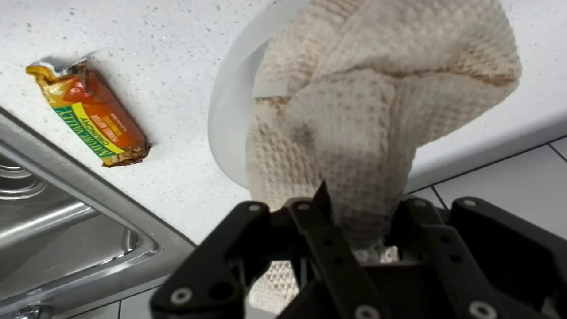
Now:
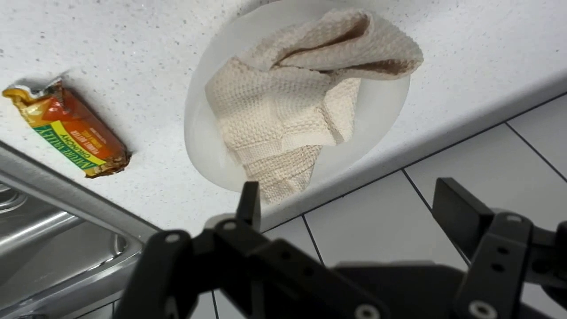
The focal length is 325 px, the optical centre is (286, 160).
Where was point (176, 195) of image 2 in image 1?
[193, 193]
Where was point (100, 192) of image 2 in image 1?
[116, 184]
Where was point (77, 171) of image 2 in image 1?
[95, 159]
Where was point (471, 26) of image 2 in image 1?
[522, 35]
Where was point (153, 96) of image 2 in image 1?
[179, 86]
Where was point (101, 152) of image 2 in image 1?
[120, 140]
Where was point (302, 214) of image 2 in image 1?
hidden
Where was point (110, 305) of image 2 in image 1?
[116, 303]
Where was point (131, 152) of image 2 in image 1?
[151, 144]
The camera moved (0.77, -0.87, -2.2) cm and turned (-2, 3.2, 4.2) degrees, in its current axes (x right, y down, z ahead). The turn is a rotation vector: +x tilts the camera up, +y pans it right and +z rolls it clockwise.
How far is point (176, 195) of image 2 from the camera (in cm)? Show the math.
Match in image 1: (193, 193)
Lens distortion: small
Without the rotation = (193, 193) rotated by (2, -3.2, -4.2) degrees = (176, 190)
Disparity in y = 190 - 195 = -5 px, too small to triangulate
Estimated depth ≈ 42.0 cm
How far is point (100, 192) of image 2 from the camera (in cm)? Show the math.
Match in image 1: (116, 184)
Lens distortion: small
Without the rotation = (116, 184) rotated by (2, -3.2, -4.2) degrees = (95, 187)
Disparity in x = 95 - 100 = -5 px, too small to triangulate
Estimated depth ≈ 37.3 cm
